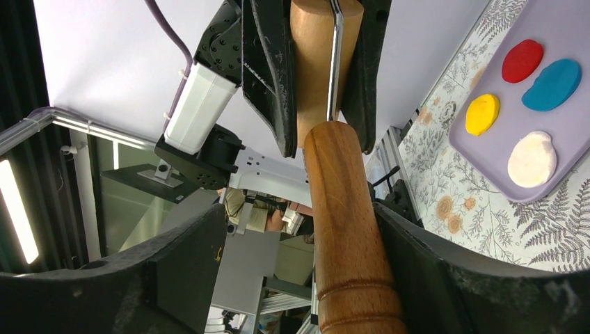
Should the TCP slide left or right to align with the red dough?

Right.

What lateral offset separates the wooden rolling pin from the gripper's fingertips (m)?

0.018 m to the right.

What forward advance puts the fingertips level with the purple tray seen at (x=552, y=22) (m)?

0.307 m.

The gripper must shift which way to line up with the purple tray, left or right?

Right.

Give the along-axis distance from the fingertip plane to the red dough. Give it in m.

0.292 m.

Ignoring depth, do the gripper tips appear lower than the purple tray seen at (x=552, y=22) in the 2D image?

Yes.

